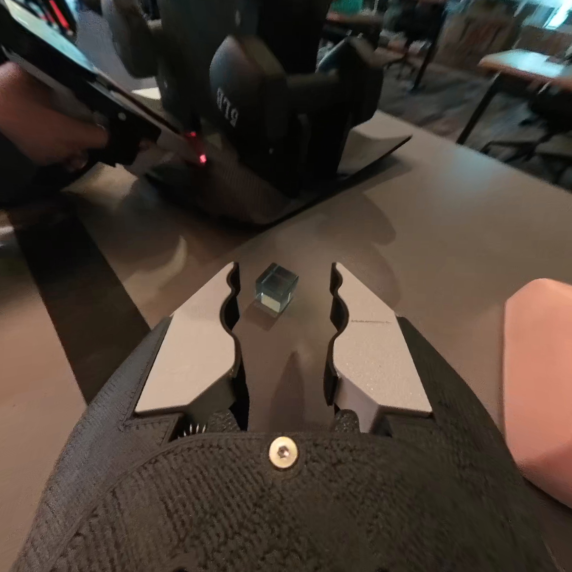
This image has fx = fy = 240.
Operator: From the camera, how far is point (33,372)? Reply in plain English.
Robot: I'd estimate 14.8 centimetres.
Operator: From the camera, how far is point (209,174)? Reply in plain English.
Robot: I'd estimate 28.2 centimetres.
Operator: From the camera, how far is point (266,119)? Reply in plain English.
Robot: I'd estimate 19.0 centimetres.
